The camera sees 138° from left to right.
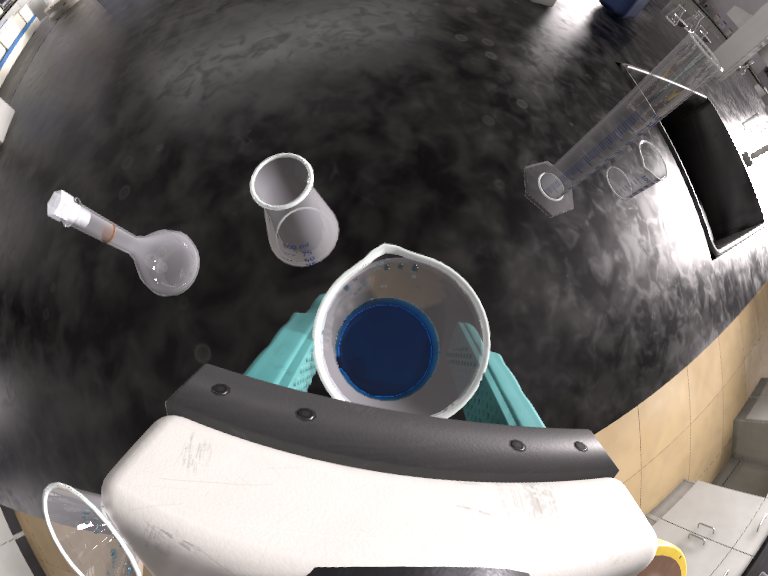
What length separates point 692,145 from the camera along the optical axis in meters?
0.601

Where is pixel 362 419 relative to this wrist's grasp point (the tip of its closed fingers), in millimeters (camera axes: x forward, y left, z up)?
(-117, 11, -6)

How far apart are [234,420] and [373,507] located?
32 mm

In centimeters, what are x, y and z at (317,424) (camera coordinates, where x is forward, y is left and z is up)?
(6.2, 1.4, -2.9)

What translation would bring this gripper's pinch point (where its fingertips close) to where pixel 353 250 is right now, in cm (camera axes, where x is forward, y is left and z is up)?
(10.0, 3.3, 5.7)

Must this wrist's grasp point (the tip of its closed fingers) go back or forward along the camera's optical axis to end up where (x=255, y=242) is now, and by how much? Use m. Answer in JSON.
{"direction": "forward", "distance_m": 0.093}

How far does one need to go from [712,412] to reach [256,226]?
2626 millimetres

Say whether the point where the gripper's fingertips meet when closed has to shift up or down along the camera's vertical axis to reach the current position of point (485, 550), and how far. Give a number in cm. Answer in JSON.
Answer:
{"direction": "down", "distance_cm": 1.8}

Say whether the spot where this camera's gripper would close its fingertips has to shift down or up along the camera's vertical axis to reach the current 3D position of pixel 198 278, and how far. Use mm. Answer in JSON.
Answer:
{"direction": "up", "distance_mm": 32}

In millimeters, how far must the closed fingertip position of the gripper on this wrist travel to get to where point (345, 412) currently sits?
117

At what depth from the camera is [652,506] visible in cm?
103.8

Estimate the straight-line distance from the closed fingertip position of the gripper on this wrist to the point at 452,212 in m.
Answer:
0.163

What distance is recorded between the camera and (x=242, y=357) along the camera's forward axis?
258 mm

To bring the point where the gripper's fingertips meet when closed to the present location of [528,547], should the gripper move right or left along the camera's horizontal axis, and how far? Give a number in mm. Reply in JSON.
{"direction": "right", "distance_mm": 18}

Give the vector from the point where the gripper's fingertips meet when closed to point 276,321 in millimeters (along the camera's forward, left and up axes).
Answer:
(82, 100, -6)

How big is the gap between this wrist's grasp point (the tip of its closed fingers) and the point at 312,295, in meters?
0.114

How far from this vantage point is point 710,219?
2.022ft

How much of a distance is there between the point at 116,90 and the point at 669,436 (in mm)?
2440

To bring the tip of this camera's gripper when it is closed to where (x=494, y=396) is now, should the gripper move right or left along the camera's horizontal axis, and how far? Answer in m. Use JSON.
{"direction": "right", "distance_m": 0.035}

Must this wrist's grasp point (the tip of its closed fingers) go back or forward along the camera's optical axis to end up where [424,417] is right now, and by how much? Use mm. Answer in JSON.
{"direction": "back", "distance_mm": 112}
